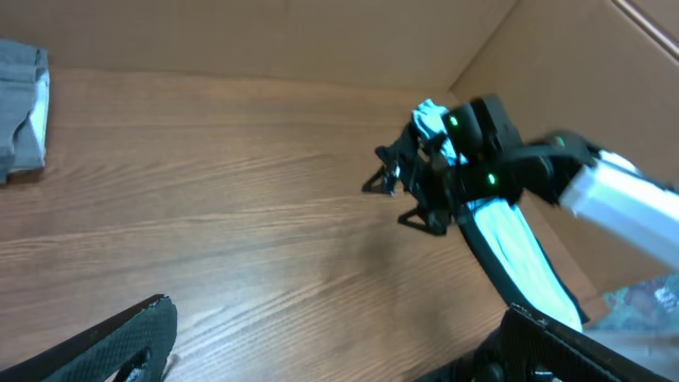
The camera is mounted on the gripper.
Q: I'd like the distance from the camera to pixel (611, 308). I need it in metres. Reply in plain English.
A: The distance between the lens and pixel (611, 308) is 0.849m.
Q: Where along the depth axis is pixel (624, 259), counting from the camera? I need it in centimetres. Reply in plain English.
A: The estimated depth of pixel (624, 259) from the camera is 81.8cm.
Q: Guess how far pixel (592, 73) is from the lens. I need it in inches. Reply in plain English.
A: The z-distance from the camera to pixel (592, 73) is 32.8in.
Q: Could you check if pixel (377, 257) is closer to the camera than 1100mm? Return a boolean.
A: true
